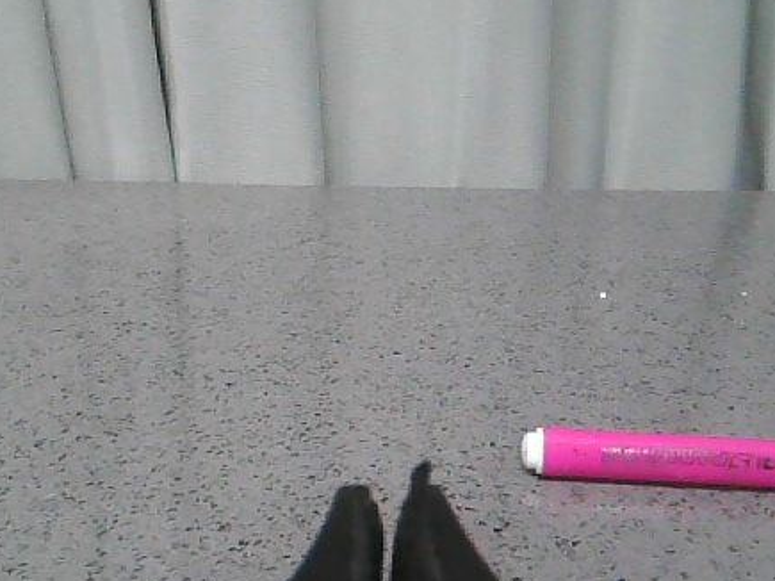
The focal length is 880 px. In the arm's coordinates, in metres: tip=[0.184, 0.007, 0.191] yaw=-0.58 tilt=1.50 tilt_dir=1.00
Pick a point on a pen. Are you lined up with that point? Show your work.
Pen: at (736, 464)
Where the gripper would land, going straight down: below the image
Offset right in the image ≈ 0.108 m
Offset up in the image ≈ 0.140 m
Image right, in the arm's axes = (cos(yaw), sin(yaw)) = (cos(-0.58), sin(-0.58)) = (0.836, -0.548)
Image up, in the arm's axes = (-sin(yaw), cos(yaw)) = (0.548, 0.836)
Move = offset right × image right + offset up × image up = 0.108 × (0.836, -0.548) + 0.140 × (0.548, 0.836) = (0.167, 0.058) m
New position = tip + move = (0.184, 0.007) + (0.167, 0.058) = (0.351, 0.065) m
Length of the move = √(0.167² + 0.058²) = 0.177 m
Lined up (within 0.02 m)? 0.177 ≥ 0.02, so no
